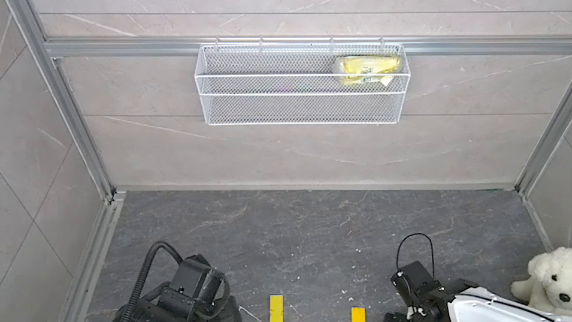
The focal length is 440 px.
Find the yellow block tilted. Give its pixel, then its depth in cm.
(358, 313), 97.4 cm
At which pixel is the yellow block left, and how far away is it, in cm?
(276, 302), 99.3 cm
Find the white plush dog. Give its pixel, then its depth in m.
(566, 282), 0.821 m
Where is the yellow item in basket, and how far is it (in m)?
(354, 70), 0.870 m
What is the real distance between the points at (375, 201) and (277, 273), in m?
0.358
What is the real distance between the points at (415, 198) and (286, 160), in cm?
37.4
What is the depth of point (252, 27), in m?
0.918
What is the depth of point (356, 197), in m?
1.216
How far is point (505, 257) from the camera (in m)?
1.092
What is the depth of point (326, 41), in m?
0.916
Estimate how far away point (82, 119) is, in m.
1.088
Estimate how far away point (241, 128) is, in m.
1.111
